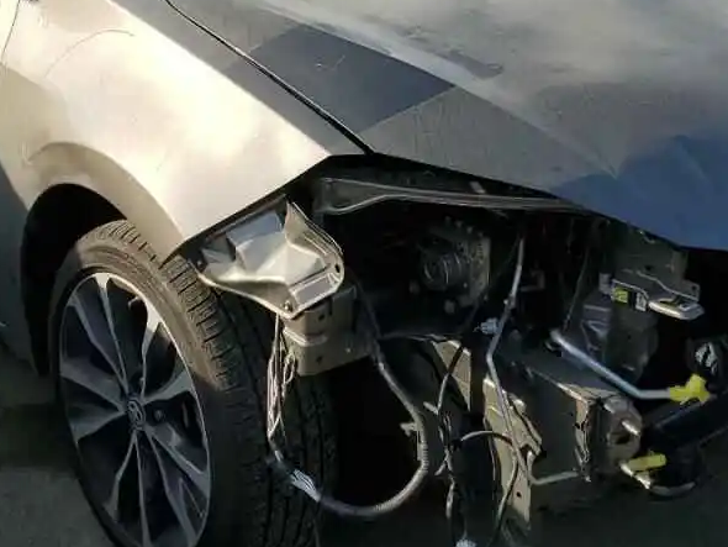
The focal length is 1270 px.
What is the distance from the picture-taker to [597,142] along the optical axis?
2093 millimetres

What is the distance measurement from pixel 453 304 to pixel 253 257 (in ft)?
1.25

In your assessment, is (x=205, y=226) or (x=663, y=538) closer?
(x=205, y=226)

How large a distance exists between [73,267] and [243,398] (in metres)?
0.54

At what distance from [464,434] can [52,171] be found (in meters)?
0.99

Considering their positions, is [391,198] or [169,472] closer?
[391,198]

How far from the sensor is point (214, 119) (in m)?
2.19

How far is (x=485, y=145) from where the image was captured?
208cm

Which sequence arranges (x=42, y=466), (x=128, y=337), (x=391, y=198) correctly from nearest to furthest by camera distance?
(x=391, y=198)
(x=128, y=337)
(x=42, y=466)

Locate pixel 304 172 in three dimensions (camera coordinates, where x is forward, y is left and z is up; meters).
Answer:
(2.07, 0.10, 0.17)

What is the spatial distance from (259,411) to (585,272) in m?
0.63

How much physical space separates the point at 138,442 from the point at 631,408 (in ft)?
3.41

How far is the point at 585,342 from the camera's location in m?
2.24

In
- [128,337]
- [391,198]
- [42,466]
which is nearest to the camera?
[391,198]

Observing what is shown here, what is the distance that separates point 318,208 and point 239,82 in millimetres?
265

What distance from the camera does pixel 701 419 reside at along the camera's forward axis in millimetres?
2292

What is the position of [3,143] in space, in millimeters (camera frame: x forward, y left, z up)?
(2682, 776, 277)

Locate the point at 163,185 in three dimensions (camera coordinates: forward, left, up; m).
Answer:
(2.25, 0.36, 0.16)

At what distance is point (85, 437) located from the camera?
2774mm

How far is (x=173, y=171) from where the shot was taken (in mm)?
2235

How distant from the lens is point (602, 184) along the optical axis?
2.03 m

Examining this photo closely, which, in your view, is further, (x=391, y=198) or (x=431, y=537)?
(x=431, y=537)

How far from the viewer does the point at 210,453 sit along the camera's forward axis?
2365mm
